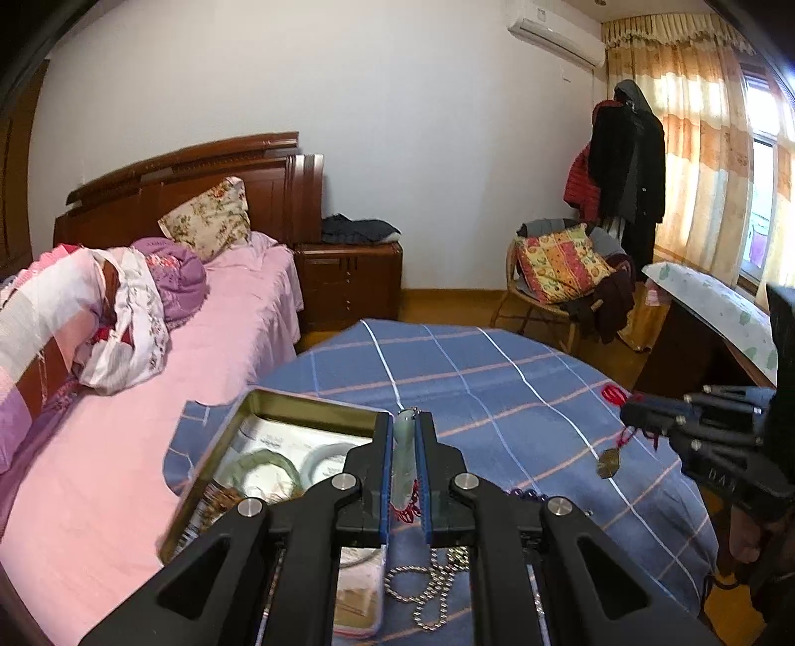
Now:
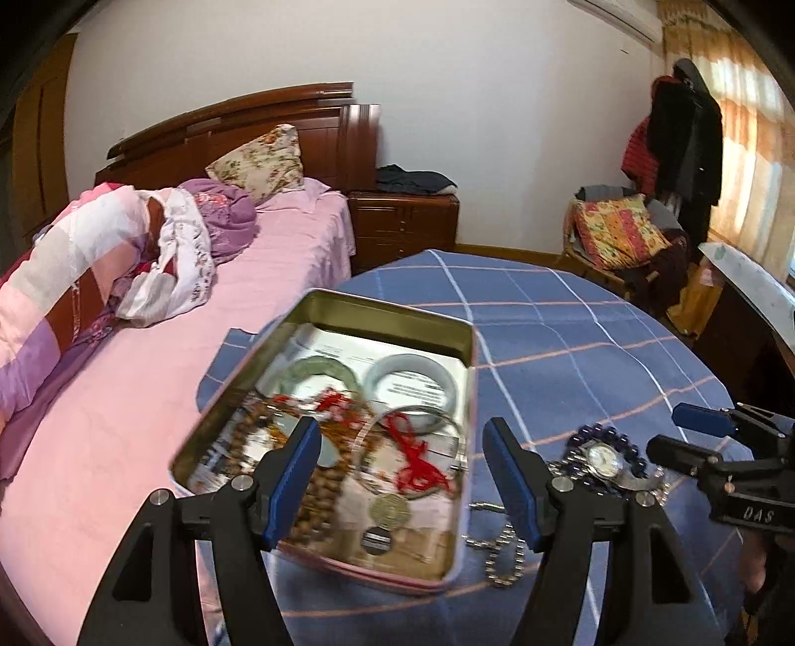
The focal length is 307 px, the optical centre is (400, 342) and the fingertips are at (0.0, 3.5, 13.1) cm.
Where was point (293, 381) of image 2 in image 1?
[243, 471]
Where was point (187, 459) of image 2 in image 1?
[169, 542]
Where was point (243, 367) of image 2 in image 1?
[205, 461]
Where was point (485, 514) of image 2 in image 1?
[410, 575]
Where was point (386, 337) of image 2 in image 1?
[320, 424]
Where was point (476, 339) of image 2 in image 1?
[399, 422]
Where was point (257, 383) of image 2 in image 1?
[214, 474]
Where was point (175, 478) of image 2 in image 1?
[163, 560]
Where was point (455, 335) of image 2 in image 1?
[378, 422]
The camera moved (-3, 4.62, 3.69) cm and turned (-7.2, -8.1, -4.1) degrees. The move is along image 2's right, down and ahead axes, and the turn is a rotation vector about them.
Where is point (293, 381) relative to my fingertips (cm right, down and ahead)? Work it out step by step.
Match in image 1: (243, 471)
Lens distortion: too large to triangulate
Depth by eye: about 22.3 cm
Right of the camera: about -8.2 cm
Down from the camera: about 2.9 cm
From the fingertips = (right, down, depth) - fingertips = (-8.2, 2.9, 22.3) - (0.0, 3.5, 13.1) = (-8.2, -0.6, 9.2) cm
Would closing now pinch that exact spot? no
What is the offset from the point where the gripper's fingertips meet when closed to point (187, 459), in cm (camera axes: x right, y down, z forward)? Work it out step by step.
Match in image 1: (169, 542)
Lens distortion: too large to triangulate
Depth by eye: about 13.0 cm
Right of the camera: about -11.8 cm
Down from the camera: about 6.5 cm
From the fingertips = (right, down, depth) - fingertips = (-11.8, 6.5, 13.0) - (0.0, 3.5, 13.1) = (-11.8, 3.0, -0.1) cm
Would closing now pinch that exact spot? no
